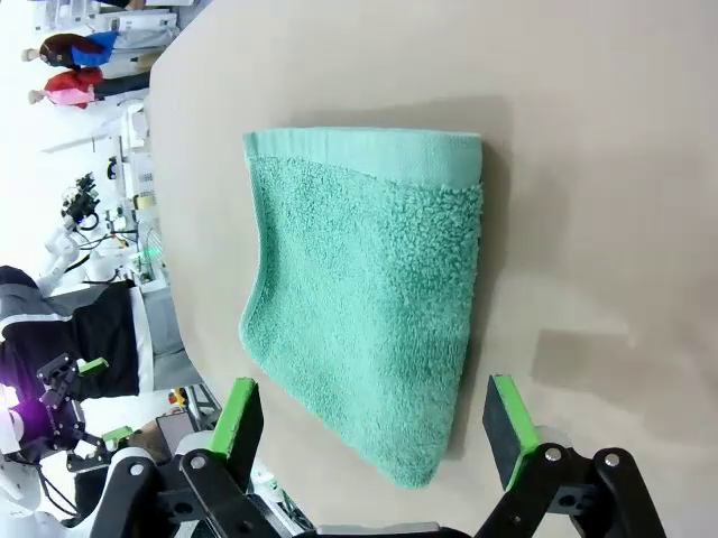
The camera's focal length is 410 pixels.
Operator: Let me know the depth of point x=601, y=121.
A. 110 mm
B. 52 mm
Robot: A
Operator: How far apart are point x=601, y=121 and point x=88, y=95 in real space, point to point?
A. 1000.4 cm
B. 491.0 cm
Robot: B
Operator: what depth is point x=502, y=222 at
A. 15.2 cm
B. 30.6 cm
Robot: A
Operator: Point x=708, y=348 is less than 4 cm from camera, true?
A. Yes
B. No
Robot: B
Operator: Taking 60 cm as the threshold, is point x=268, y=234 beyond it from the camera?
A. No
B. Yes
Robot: A
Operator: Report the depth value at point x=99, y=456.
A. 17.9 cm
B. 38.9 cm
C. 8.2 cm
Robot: B
